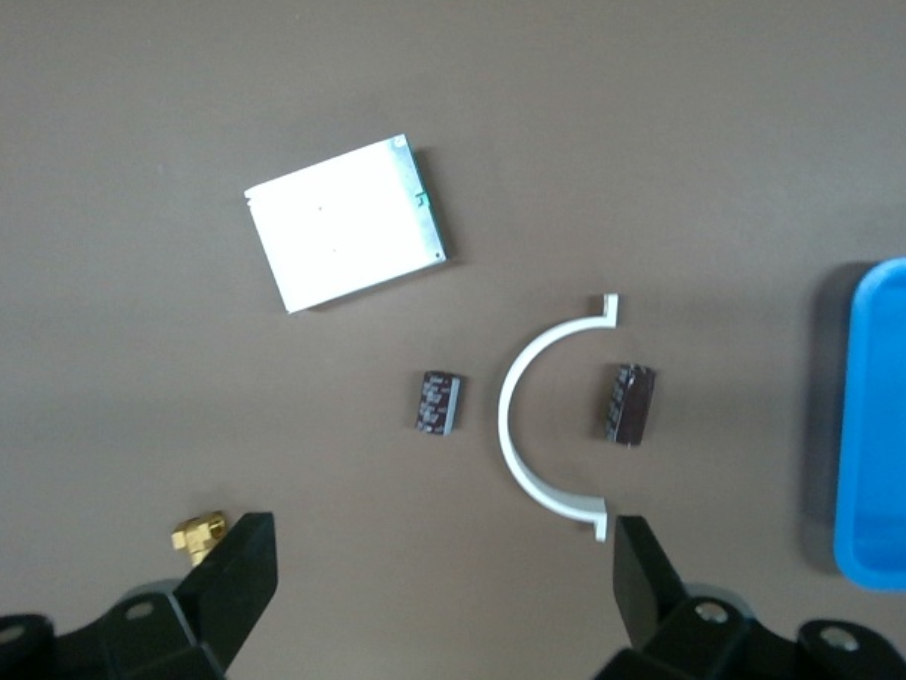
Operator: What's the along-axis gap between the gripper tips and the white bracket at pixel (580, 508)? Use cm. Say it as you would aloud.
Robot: thirty centimetres
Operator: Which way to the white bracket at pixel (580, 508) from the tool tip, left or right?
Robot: right
